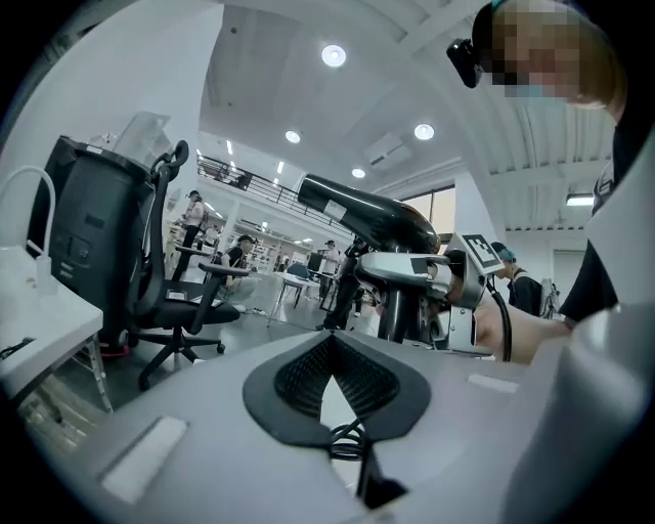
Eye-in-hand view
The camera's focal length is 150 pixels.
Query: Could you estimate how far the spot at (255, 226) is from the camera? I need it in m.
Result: 5.306
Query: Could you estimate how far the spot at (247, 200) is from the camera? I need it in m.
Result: 4.803
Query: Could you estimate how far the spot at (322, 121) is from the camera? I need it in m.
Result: 3.680
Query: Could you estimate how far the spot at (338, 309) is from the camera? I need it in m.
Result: 2.099
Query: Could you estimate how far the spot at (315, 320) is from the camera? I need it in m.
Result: 2.317
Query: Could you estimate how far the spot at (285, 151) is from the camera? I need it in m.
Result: 4.888
